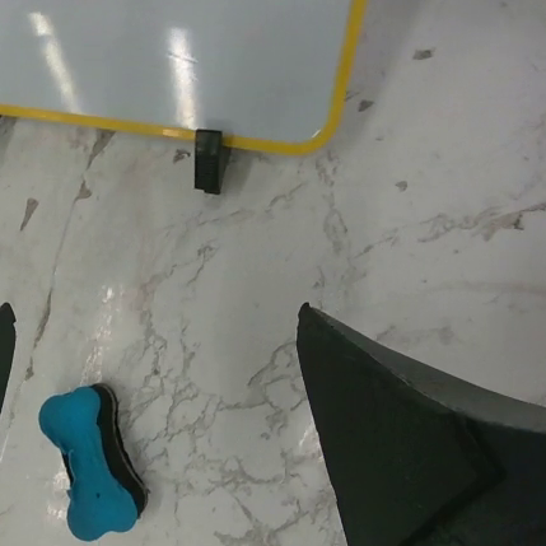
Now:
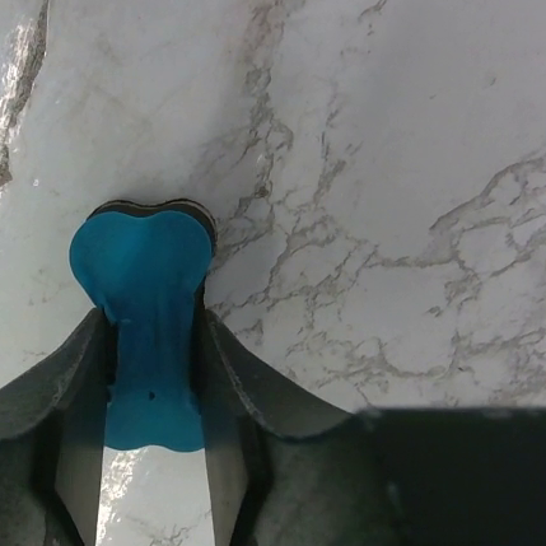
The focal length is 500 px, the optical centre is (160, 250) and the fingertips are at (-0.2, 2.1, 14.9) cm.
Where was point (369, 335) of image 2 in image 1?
[230, 454]
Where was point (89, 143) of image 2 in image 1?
[69, 353]
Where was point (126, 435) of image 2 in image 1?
[89, 528]
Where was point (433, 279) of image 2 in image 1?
[258, 415]
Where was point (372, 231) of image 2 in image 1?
[216, 388]
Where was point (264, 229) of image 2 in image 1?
[159, 392]
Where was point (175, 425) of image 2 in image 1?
[116, 513]
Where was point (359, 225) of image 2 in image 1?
[209, 386]
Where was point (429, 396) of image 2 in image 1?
[278, 497]
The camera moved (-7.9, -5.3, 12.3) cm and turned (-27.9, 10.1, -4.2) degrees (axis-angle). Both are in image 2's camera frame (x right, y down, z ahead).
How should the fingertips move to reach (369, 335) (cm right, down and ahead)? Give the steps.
In image 1: (230, 454)
Lens distortion: small
Corrected for the turn = (230, 454) rotated by (27.9, -10.1, 4.2) degrees = (133, 200)
Parallax in x = 133 - 369 = -236 px
Pixels from centre = 133 - 160 = -27 px
Depth = (focal length * move right - pixels from centre * move ahead) / parallax = (500 * (-7.9) - (-27) * 12.3) / (-236) = (-3950 - (-332.1)) / (-236) = -3617.9 / (-236) = 15.3 cm
Right of the camera = (x - centre x) * depth / focal length = (369 - 160) * 15.3 / 500 = 6.4 cm
Down from the camera = (y - centre y) * depth / focal length = (335 - 250) * 15.3 / 500 = 2.6 cm
From the fingertips = (right, down, depth) - fingertips = (6.4, 2.6, 15.3) - (-0.2, 2.1, 14.9) = (6.6, 0.5, 0.4) cm
If I closed now, would that point be between the fingertips? no
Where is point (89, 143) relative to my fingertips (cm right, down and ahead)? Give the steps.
In image 1: (69, 353)
Lens distortion: small
Corrected for the turn = (69, 353) rotated by (27.9, -10.1, 4.2) degrees = (-30, 91)
Parallax in x = -30 - 89 = -119 px
Pixels from centre = -30 - 160 = -190 px
Depth = (focal length * move right - pixels from centre * move ahead) / parallax = (500 * (-7.9) - (-190) * 12.3) / (-119) = (-3950 - (-2337)) / (-119) = -1613 / (-119) = 13.6 cm
Right of the camera = (x - centre x) * depth / focal length = (89 - 160) * 13.6 / 500 = -1.9 cm
Down from the camera = (y - centre y) * depth / focal length = (143 - 250) * 13.6 / 500 = -2.9 cm
From the fingertips = (right, down, depth) - fingertips = (-1.9, -2.9, 13.6) - (-0.2, 2.1, 14.9) = (-1.7, -5.0, -1.3) cm
If I closed now, would that point be between the fingertips? no
